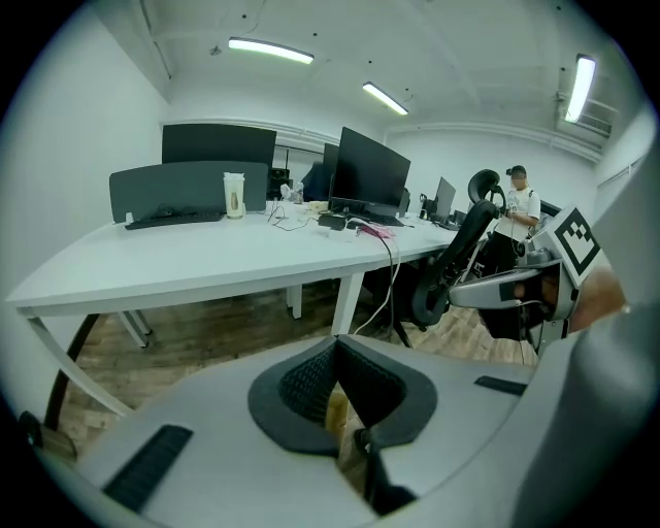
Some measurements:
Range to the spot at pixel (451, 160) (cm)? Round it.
Its depth is about 259 centimetres.
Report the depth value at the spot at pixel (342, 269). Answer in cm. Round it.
43 centimetres or so.
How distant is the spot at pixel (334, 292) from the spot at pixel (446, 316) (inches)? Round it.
It's about 46 inches.
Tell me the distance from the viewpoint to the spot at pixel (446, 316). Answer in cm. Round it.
Somewhere near 131 centimetres.
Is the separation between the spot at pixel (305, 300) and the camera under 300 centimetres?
Yep
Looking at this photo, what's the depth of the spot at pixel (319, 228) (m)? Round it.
I'd say 0.61 metres.
